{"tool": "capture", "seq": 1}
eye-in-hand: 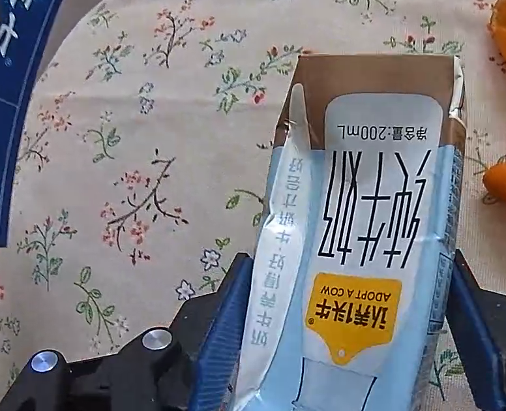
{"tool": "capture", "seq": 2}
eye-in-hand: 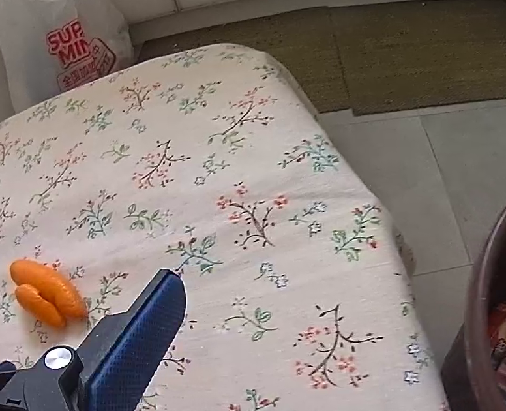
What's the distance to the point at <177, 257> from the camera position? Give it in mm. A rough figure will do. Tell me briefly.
Close to 298 millimetres.

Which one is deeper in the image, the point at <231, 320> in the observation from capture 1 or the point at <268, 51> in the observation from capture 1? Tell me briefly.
The point at <268, 51> in the observation from capture 1 is the farther one.

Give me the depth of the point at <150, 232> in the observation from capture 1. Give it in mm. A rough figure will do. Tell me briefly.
Approximately 191 millimetres.

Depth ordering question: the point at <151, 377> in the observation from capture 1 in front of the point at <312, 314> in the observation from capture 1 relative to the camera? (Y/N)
Y

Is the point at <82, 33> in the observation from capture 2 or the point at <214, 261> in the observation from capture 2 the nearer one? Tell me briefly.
The point at <214, 261> in the observation from capture 2 is closer to the camera.

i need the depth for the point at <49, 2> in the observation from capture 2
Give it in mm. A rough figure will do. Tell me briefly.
Estimated at 662 millimetres.

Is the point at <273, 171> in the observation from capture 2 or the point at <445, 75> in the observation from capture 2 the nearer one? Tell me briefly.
It looks like the point at <273, 171> in the observation from capture 2 is nearer.

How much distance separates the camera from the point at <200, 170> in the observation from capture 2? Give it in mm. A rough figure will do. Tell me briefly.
I'd estimate 340 millimetres.

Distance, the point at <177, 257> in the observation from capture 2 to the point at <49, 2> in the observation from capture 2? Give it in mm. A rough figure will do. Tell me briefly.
Around 672 millimetres, point to point.

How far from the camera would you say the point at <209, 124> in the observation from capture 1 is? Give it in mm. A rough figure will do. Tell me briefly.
That's 199 millimetres.

